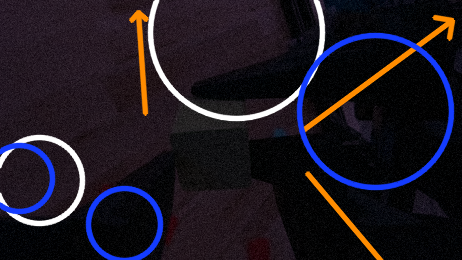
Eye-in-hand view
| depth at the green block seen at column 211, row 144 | 0.11 meters |
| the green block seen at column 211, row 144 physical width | 0.03 meters |
